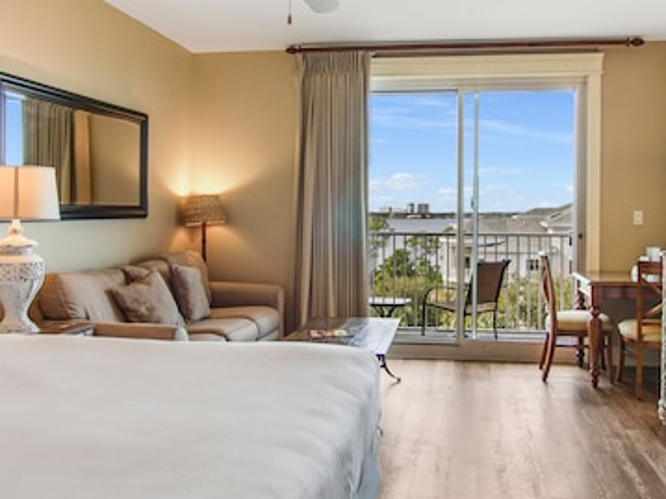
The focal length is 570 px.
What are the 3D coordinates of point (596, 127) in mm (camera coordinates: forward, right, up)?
(4365, 2127, 986)

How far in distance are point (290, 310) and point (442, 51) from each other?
2.51 metres

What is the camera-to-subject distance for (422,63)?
457 cm

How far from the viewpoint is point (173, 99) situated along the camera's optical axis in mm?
4817

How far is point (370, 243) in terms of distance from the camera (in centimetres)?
481

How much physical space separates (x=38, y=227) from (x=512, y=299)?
3938 mm

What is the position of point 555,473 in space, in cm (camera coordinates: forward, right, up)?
(267, 106, -106)

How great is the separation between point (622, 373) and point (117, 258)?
3803 millimetres

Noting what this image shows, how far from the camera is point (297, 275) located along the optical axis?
487 cm

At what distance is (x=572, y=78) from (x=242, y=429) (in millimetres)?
4178

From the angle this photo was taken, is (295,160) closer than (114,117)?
No

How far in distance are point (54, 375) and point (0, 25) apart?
218 centimetres

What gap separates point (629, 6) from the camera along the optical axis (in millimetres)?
3543

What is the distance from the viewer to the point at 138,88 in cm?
432

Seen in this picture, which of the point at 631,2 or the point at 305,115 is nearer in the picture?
the point at 631,2

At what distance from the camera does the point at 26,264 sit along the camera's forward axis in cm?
280

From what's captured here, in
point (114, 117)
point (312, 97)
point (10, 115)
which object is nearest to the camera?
point (10, 115)

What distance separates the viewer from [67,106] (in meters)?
3.57

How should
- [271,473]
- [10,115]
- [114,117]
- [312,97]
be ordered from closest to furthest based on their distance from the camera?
[271,473]
[10,115]
[114,117]
[312,97]

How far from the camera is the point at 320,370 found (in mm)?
1838

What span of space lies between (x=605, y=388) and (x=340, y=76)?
3.14m

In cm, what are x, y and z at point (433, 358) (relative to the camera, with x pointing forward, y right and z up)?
(478, 85, -92)

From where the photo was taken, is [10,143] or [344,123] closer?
[10,143]
